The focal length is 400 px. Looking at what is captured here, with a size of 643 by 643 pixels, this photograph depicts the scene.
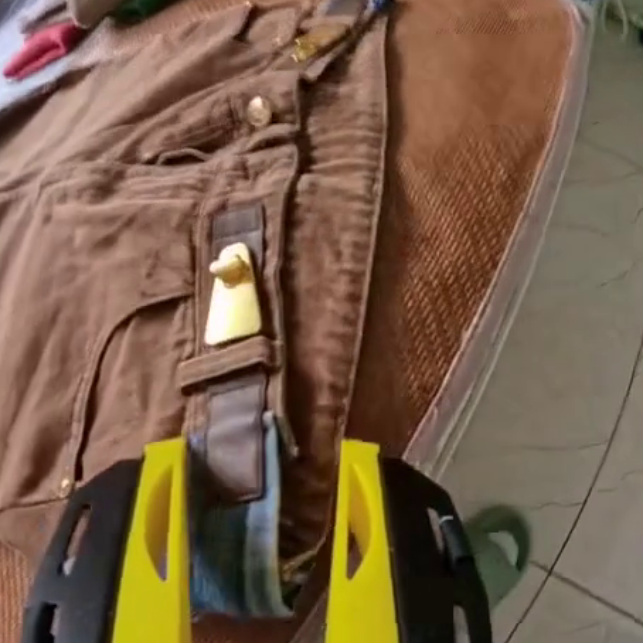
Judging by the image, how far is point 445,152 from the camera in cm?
29.8

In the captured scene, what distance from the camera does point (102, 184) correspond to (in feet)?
1.089

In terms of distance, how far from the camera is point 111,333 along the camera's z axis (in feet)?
0.858

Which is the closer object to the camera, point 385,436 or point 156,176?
point 385,436

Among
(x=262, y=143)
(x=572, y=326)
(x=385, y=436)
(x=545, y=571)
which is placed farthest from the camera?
(x=572, y=326)

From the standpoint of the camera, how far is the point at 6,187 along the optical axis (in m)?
0.371

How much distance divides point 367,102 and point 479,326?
0.204 m

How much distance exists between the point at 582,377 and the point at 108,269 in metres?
0.891

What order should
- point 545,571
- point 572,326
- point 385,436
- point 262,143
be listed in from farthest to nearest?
1. point 572,326
2. point 545,571
3. point 262,143
4. point 385,436

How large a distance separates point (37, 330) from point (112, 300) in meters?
0.079

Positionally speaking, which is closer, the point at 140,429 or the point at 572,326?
the point at 140,429

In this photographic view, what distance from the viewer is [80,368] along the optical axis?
0.261 metres

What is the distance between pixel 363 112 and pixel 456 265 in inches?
5.85

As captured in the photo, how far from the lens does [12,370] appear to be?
10.55 inches

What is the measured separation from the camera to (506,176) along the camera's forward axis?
28.6 centimetres

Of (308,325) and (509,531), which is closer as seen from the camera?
(308,325)

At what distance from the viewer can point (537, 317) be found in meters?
0.851

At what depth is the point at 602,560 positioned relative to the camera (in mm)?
613

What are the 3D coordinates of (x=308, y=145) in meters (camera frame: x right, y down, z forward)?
(-0.007, -0.135, 0.298)

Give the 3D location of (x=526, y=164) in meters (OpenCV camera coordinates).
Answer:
(0.157, -0.130, 0.290)

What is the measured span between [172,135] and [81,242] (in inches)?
4.88

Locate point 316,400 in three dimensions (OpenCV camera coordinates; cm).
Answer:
(-0.2, 4.2, 21.7)

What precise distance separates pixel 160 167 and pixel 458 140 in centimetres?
23.9
